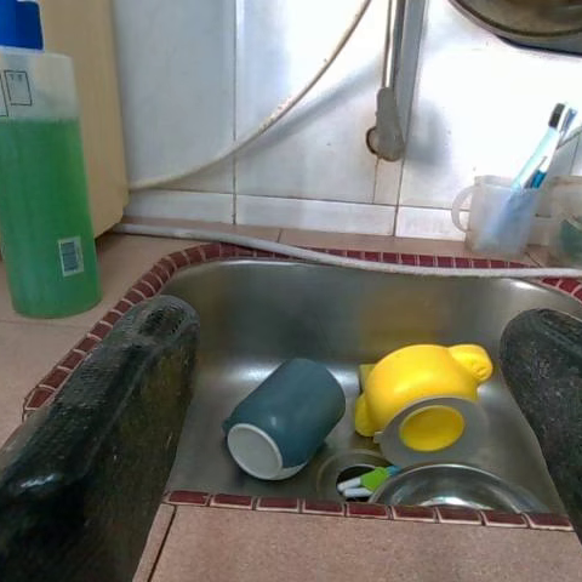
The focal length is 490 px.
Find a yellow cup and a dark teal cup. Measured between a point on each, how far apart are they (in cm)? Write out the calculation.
Yellow cup: at (418, 394), depth ≈ 42.3 cm
Dark teal cup: at (286, 416), depth ≈ 40.6 cm
Difference across the image ≈ 11.5 cm
Depth difference = 42.3 - 40.6 = 1.7 cm
Straight-line distance = √(difference across the image² + depth difference²) = √(11.5² + 1.7²) = 11.6 cm
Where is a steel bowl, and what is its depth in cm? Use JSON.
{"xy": [450, 489], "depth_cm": 39.1}
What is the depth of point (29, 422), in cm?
6.2
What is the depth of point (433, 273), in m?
0.491
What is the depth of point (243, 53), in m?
0.508
